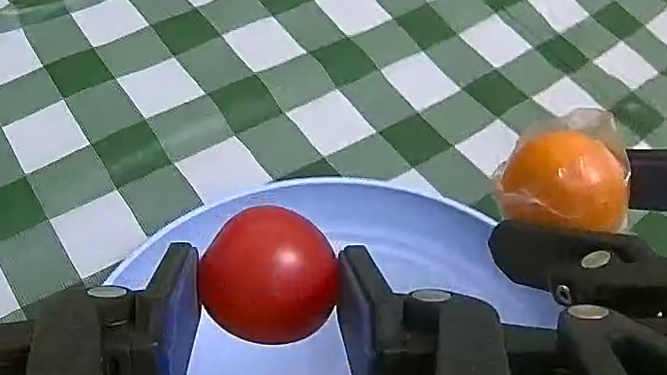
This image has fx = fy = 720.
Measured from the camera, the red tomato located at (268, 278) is 13.8 centimeters away.
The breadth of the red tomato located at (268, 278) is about 2.8 centimeters.
